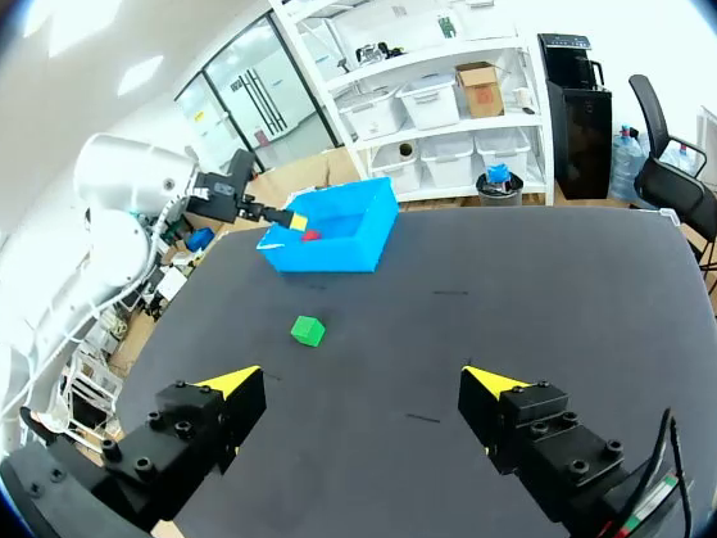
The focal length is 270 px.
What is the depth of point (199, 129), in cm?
359.2
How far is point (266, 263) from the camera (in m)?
0.558
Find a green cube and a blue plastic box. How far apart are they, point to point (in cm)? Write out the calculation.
Green cube: at (307, 330), depth ~ 34.6 cm
Blue plastic box: at (353, 215), depth ~ 54.3 cm
Difference across the image ~ 20.2 cm
Depth difference = 54.3 - 34.6 = 19.7 cm
Distance = sqrt(difference across the image**2 + depth difference**2) = sqrt(20.2**2 + 19.7**2) = 28.2 cm
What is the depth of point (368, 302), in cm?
37.8
